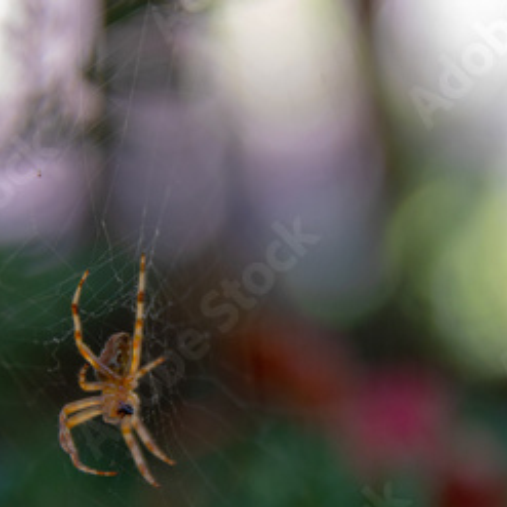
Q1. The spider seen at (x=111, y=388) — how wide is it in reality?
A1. Roughly 1.4 centimetres

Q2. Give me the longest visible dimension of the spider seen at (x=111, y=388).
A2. Roughly 2.8 centimetres

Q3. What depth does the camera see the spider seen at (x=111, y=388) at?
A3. Roughly 15.2 centimetres

